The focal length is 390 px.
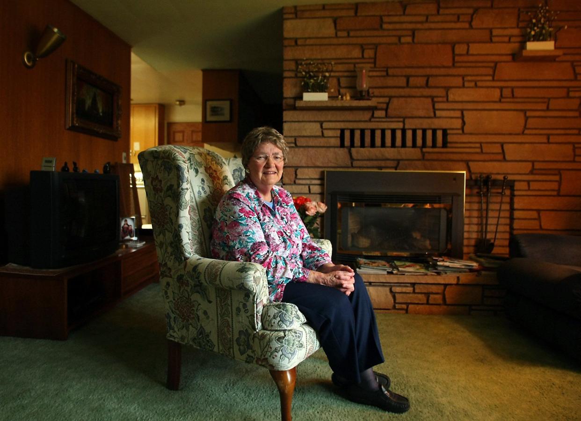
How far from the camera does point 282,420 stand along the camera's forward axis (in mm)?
1297

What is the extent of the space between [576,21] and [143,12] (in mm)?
3531

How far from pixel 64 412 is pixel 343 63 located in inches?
116

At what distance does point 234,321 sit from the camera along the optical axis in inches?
54.2

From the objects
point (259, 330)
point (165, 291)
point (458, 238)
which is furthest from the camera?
point (458, 238)

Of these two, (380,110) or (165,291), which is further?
(380,110)

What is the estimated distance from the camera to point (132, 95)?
6.56 m

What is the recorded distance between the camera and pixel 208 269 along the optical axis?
4.52 ft

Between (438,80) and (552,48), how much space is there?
0.83m

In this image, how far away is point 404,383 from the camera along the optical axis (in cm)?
170

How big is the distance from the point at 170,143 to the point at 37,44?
446cm

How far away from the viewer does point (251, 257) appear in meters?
1.41

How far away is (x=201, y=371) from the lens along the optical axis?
70.5 inches

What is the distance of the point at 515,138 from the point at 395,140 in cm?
93

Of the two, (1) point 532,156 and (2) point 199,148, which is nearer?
(2) point 199,148

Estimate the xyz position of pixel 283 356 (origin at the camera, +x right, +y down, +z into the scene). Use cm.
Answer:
(-2, 48, 127)

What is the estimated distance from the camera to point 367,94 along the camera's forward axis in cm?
316

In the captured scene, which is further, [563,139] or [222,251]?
[563,139]

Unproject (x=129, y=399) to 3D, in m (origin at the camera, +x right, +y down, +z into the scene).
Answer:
(-0.63, 0.75, 1.53)

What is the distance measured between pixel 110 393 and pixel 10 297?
1058mm

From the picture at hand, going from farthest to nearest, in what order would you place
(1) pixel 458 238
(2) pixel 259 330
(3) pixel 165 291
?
(1) pixel 458 238
(3) pixel 165 291
(2) pixel 259 330

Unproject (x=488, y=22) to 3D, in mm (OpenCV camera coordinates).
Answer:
(1571, -1487, 3084)

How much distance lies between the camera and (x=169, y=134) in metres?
7.44
